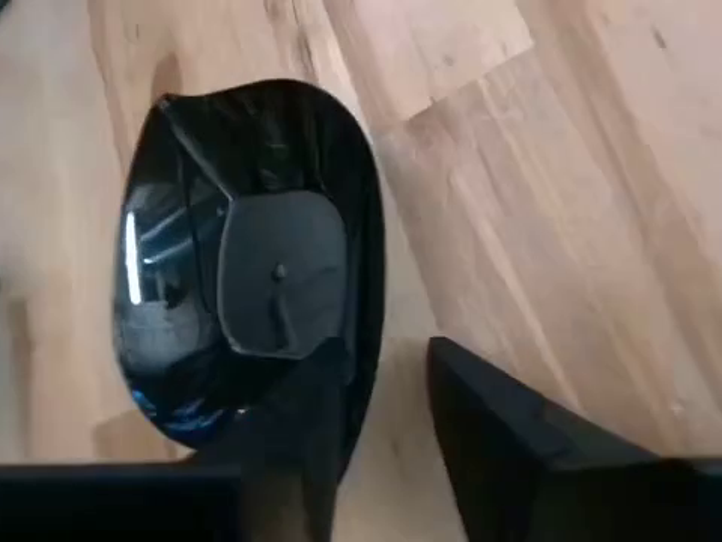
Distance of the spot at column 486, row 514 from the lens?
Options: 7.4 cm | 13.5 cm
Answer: 7.4 cm
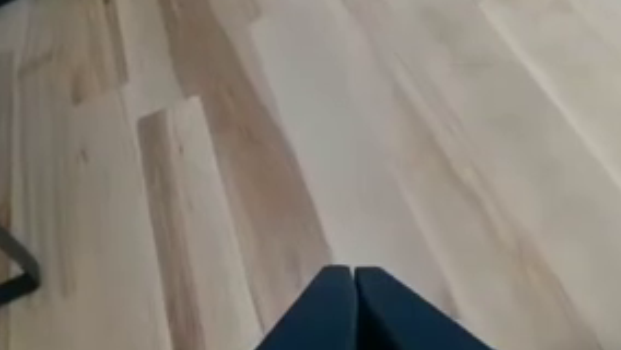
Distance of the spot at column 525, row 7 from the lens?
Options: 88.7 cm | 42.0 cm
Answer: 42.0 cm
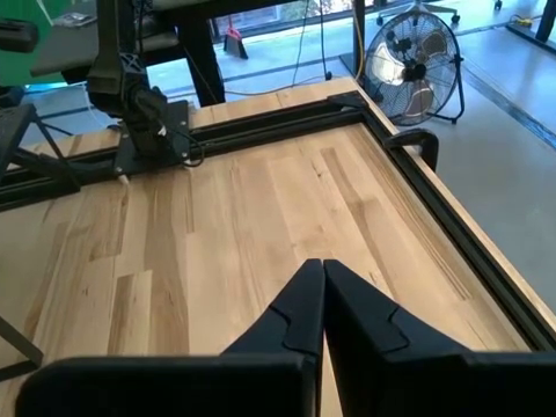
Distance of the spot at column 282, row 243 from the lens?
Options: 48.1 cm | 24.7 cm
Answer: 48.1 cm
